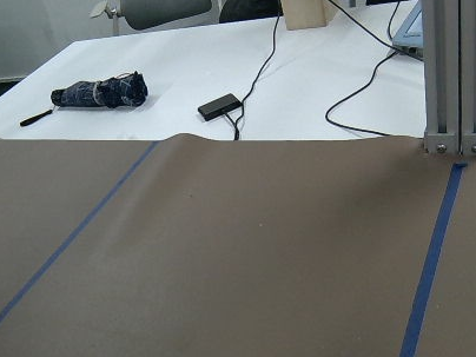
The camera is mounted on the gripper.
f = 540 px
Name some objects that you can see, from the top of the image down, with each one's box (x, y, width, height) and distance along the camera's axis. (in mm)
dark blue rolled cloth: [51, 72, 97, 36]; 1124 mm
black power adapter: [198, 94, 44, 27]; 1012 mm

